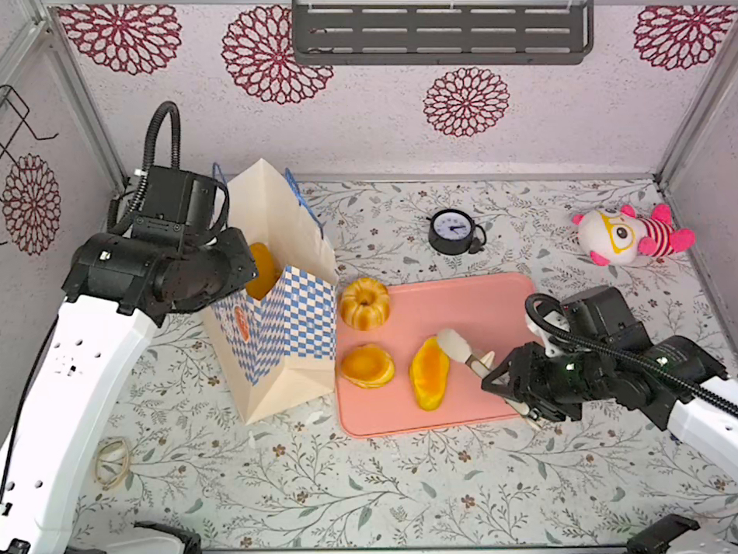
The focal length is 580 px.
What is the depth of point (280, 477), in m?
0.85
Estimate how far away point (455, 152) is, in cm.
125.2
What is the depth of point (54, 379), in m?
0.43
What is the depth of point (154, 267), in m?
0.47
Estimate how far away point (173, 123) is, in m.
0.63
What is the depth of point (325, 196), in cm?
121.4
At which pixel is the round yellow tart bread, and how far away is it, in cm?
(368, 366), 90.7 cm
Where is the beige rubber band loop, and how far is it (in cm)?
(109, 440), 85.6 cm
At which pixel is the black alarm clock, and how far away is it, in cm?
(452, 231), 111.5 cm
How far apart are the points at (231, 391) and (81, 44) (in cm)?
67.0
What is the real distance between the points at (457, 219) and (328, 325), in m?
0.44
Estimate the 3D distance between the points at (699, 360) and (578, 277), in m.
0.53
